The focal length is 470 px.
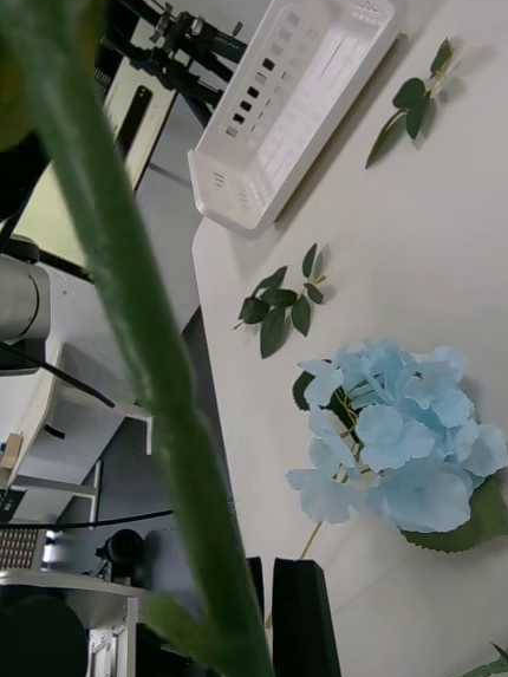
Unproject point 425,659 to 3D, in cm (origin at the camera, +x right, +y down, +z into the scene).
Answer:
(11.6, 21.7, 30.7)

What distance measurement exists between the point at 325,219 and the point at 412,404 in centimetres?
35.6

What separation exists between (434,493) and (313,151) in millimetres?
491

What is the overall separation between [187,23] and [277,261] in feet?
2.23

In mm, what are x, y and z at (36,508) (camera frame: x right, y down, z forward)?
(-1896, 1481, 4016)

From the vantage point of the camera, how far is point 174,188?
8.049ft

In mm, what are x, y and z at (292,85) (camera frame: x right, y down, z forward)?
(67, -444, 813)

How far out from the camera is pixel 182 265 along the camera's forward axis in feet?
9.23

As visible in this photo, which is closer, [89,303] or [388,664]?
[388,664]

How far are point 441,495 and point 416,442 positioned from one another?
0.122ft

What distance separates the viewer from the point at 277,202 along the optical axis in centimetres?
67.1

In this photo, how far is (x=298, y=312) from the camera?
582 millimetres

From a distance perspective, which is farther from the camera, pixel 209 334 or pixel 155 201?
pixel 155 201

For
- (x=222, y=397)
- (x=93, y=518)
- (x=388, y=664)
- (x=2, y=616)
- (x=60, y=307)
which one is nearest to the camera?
(x=388, y=664)

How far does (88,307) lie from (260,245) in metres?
2.37

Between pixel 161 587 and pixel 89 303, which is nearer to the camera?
pixel 161 587

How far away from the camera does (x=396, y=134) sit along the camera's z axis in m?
0.53

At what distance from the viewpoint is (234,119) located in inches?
32.99

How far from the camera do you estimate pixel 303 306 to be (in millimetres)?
576

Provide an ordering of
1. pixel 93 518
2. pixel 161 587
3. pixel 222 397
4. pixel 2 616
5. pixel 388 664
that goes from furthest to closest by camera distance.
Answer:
pixel 93 518 → pixel 161 587 → pixel 222 397 → pixel 2 616 → pixel 388 664

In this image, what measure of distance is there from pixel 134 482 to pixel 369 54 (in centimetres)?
300.6

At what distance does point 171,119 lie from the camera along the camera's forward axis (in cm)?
215.6

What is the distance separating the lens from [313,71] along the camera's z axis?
0.77 meters
